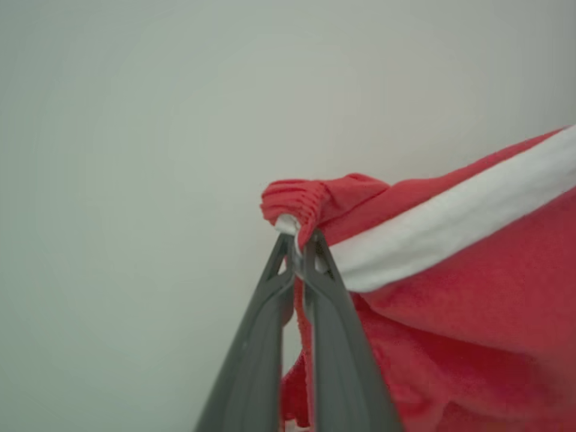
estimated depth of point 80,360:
286 mm
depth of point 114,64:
294 mm
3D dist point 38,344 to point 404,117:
489 mm
